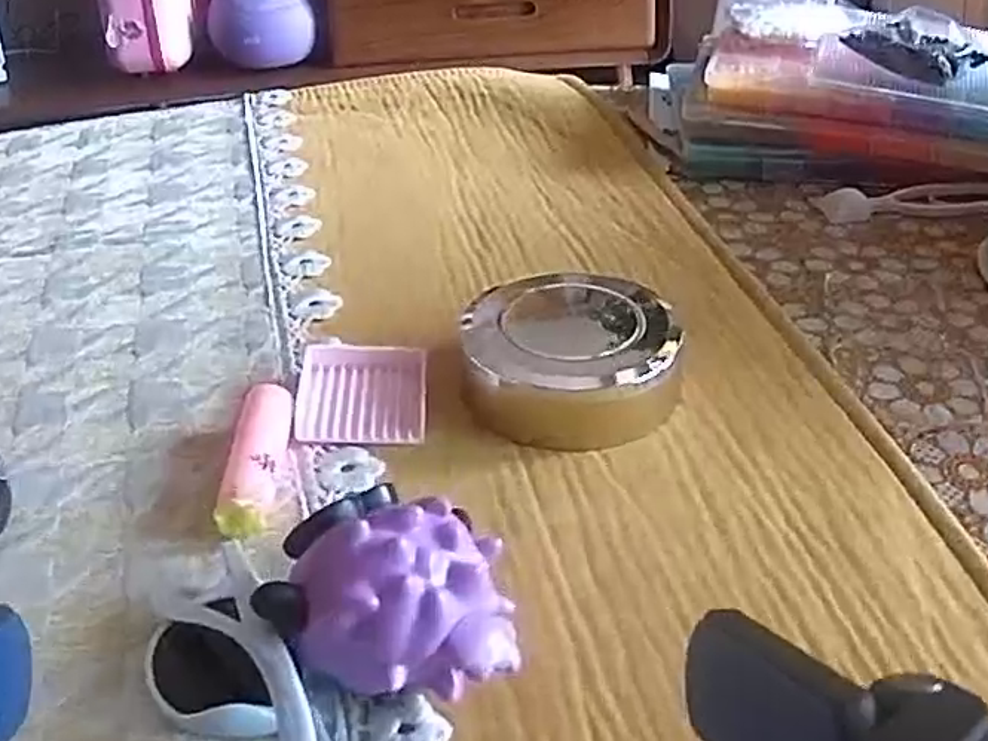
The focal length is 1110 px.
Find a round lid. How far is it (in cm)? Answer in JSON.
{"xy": [557, 330], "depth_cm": 35.9}
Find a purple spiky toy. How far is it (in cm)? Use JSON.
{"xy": [401, 605], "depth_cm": 24.1}
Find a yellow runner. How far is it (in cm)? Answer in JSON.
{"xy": [773, 498], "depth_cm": 31.5}
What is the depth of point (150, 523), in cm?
33.0
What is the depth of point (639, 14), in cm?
159.1
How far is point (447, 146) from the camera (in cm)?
55.7
